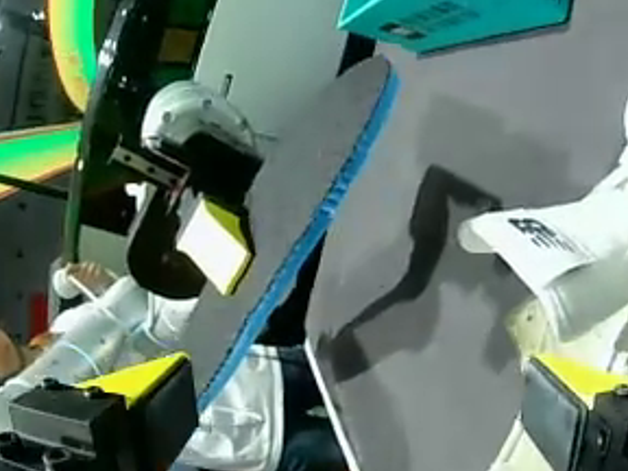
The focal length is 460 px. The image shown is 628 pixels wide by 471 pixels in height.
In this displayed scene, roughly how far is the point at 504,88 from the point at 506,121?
0.135 ft

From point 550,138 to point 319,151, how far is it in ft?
0.92

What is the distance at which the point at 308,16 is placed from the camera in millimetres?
2437

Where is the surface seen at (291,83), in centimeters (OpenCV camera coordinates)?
(-13.9, -85.5, 252.5)

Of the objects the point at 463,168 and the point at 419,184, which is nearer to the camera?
the point at 463,168

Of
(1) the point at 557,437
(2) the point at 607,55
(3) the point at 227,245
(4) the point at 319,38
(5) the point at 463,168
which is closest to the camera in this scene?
(1) the point at 557,437

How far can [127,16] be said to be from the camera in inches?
89.58

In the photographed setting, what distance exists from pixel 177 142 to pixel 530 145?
0.31 m

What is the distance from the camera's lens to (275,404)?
1075mm

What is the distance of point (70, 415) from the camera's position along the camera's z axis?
0.07m

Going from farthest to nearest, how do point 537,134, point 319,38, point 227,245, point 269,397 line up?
point 319,38, point 269,397, point 537,134, point 227,245

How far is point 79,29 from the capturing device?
4932mm

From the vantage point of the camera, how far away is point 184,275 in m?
0.30

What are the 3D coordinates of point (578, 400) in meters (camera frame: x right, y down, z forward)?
(0.053, 0.035, 0.079)

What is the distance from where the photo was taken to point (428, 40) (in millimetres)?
571

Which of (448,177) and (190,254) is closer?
(190,254)

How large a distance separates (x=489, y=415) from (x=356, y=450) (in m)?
0.34

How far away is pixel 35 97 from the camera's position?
5.25 m

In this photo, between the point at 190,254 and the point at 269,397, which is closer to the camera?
the point at 190,254

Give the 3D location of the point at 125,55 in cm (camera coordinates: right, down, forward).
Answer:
(-109.9, -99.6, 234.7)

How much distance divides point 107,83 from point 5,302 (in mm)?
4956

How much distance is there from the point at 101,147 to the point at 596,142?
2637mm

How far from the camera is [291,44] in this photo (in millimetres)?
2462
